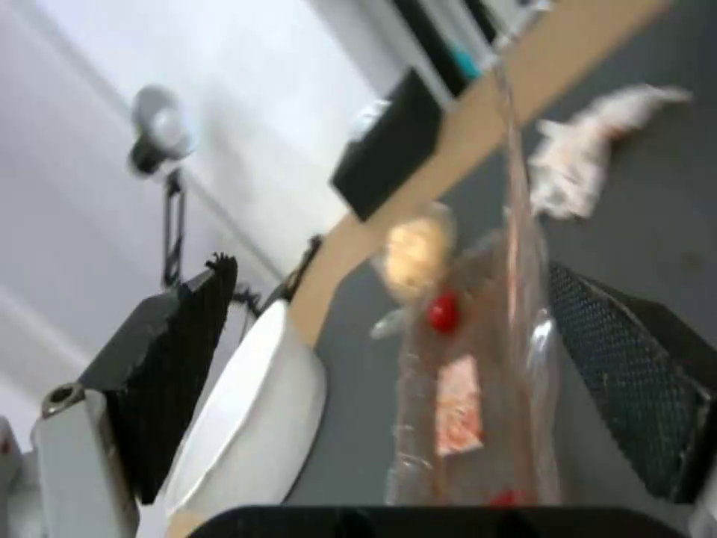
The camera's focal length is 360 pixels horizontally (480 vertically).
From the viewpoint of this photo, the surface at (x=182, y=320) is 94 millimetres away.
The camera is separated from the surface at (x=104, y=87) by 923 millimetres.
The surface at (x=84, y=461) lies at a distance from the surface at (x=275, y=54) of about 794 millimetres.
